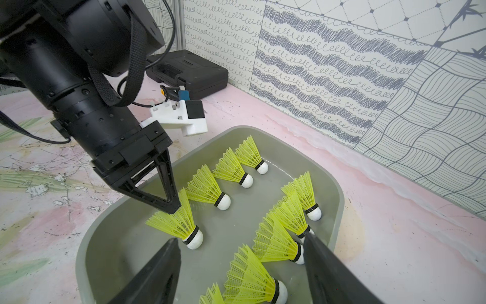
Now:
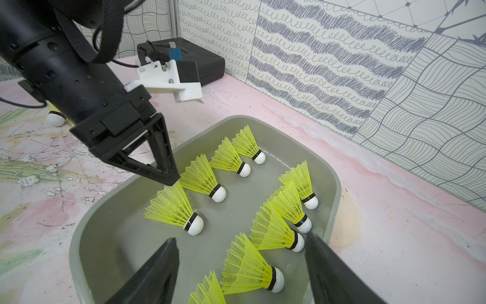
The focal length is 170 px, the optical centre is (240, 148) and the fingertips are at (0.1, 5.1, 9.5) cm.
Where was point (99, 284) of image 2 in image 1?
[103, 294]
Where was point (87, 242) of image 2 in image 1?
[93, 252]
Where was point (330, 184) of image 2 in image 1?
[333, 195]
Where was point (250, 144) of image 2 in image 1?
[253, 154]
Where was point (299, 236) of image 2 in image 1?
[301, 248]
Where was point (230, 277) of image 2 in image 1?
[233, 289]
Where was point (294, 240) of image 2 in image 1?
[297, 252]
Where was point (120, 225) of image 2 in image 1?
[125, 234]
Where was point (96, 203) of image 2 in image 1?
[103, 213]
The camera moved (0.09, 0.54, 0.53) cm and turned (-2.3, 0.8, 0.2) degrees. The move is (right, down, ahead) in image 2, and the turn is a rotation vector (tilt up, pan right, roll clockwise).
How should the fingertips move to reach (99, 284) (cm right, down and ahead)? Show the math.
Same point in image 1: (103, 294)
Lens distortion: small
Without the rotation = (103, 294) rotated by (2.3, -0.8, -0.2) degrees = (104, 285)
Shift in x = 104 − 99 = 5 px, too small to triangulate
Depth ≈ 17.6 cm
Right of the camera ≈ -14.7 cm
Down from the camera ≈ 13.1 cm
Offset = (right, down, depth) − fingertips = (-14.7, 13.1, 17.6) − (0.1, 5.1, 9.5) = (-14.8, 8.0, 8.1) cm
Between the fingers? no
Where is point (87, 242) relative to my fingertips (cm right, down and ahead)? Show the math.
Same point in image 1: (93, 252)
Lens distortion: small
Without the rotation = (93, 252) rotated by (2.3, -0.8, -0.2) degrees = (93, 245)
Shift in x = 93 − 87 = 6 px, too small to triangulate
Depth ≈ 18.9 cm
Right of the camera ≈ -17.1 cm
Down from the camera ≈ 9.7 cm
Offset = (right, down, depth) − fingertips = (-17.1, 9.7, 18.9) − (0.1, 5.1, 9.5) = (-17.2, 4.6, 9.4) cm
Between the fingers? no
